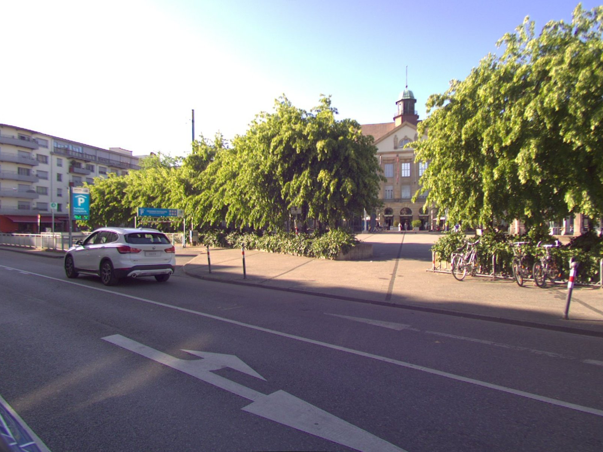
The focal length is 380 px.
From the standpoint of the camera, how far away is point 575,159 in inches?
404

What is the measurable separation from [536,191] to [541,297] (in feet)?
10.7

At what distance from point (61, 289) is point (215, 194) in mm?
16043

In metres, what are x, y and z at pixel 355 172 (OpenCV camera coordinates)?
(2.44, -2.35, 16.96)

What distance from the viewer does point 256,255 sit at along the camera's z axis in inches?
892

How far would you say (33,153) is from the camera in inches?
2567

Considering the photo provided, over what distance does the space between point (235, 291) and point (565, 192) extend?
930cm

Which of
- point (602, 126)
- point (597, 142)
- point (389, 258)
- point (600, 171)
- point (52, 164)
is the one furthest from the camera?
point (52, 164)

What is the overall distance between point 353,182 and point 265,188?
4530 mm

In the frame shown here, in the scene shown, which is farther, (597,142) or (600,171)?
(600,171)

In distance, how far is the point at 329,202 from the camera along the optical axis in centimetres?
1633

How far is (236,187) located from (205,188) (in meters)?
4.56

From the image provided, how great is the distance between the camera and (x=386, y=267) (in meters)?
15.5

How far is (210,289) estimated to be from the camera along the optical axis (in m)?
11.0

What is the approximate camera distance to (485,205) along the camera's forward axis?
10880 mm

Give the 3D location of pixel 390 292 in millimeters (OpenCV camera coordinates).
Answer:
(2306, 1681, 9830)

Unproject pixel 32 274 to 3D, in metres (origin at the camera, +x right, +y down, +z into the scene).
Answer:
(-10.81, 1.88, 14.91)

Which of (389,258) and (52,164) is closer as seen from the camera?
(389,258)

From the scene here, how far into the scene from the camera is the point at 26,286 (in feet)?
36.1

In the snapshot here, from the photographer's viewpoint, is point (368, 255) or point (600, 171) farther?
point (368, 255)

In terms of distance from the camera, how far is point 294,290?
10.2m

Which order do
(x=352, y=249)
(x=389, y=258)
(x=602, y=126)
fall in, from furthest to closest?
(x=389, y=258), (x=352, y=249), (x=602, y=126)

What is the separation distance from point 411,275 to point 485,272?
2298 mm
